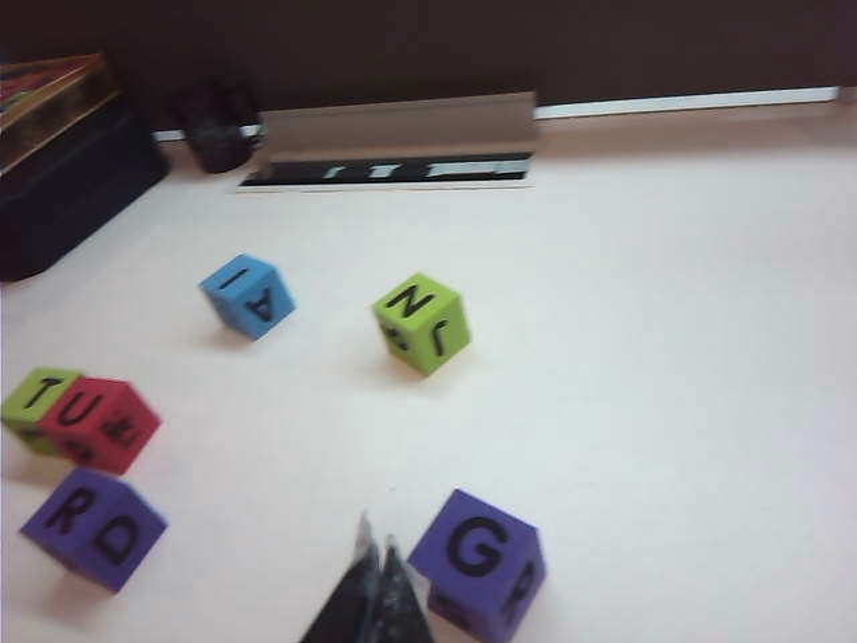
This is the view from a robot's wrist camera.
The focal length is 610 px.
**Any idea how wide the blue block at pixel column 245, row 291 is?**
approximately 2.6 in

